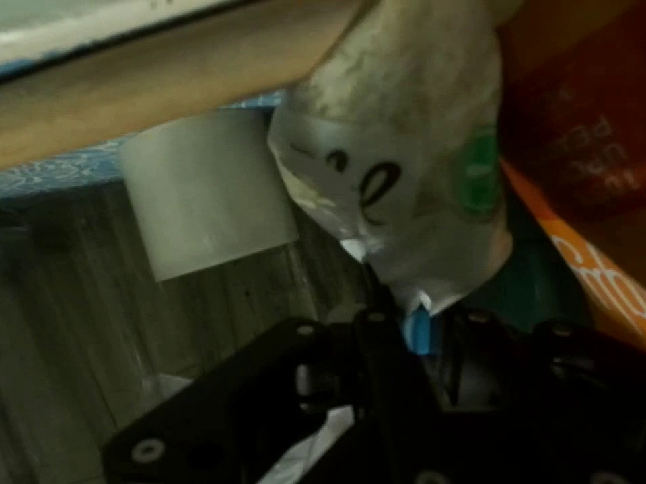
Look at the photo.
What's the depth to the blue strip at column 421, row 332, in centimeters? Roughly 14.2 cm
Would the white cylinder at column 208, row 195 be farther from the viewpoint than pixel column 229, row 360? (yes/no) Yes
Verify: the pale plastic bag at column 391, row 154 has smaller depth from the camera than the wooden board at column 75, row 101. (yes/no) No
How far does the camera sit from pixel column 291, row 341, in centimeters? Roughly 11.4 cm
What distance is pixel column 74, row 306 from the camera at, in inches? Roughly 9.0 in
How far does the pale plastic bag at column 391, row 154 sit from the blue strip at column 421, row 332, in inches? Roughly 2.2 in
